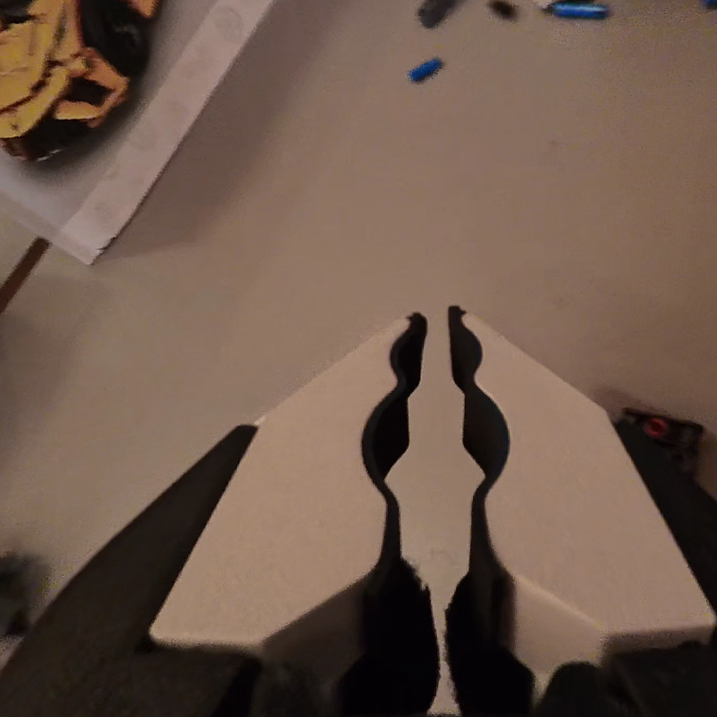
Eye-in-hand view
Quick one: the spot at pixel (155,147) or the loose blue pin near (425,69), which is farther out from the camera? spot at pixel (155,147)
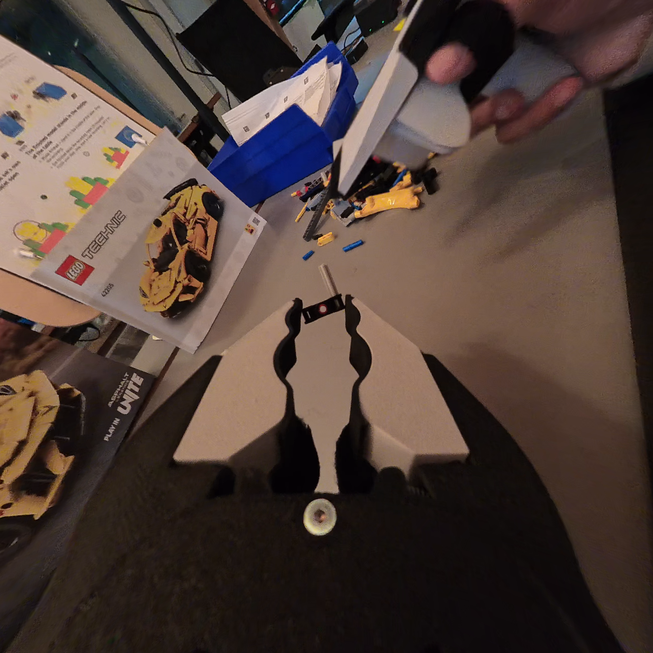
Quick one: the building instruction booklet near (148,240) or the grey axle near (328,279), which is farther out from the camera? building instruction booklet
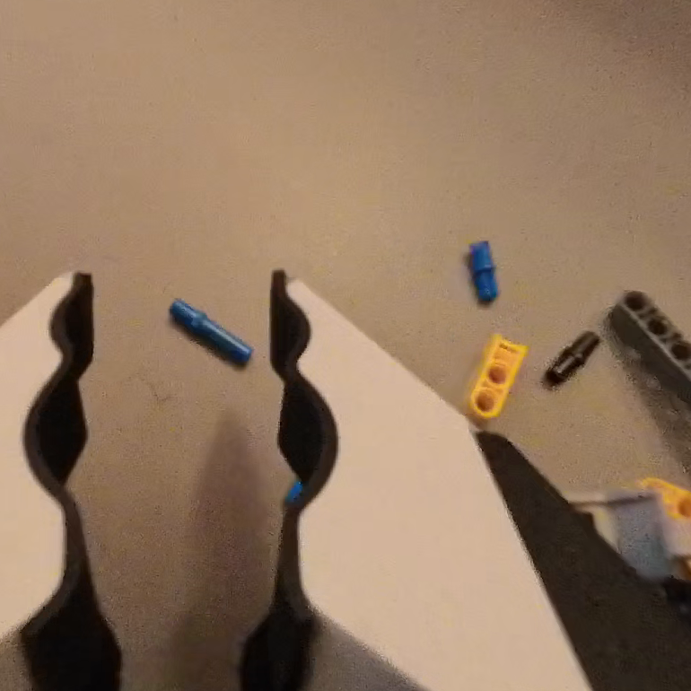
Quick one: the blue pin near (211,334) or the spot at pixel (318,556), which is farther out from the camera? blue pin near (211,334)
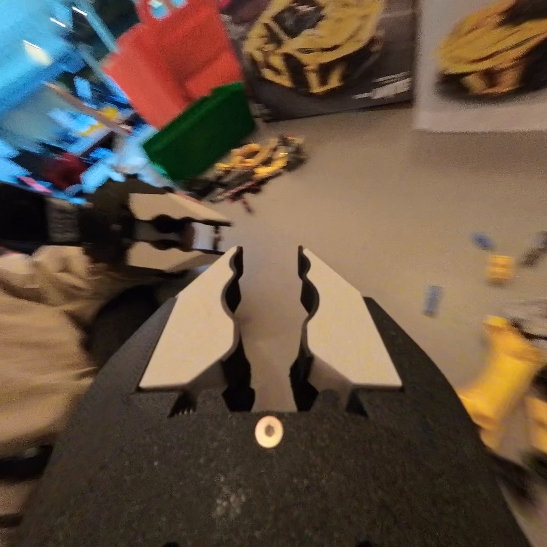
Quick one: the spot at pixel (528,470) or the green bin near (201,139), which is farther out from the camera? green bin near (201,139)
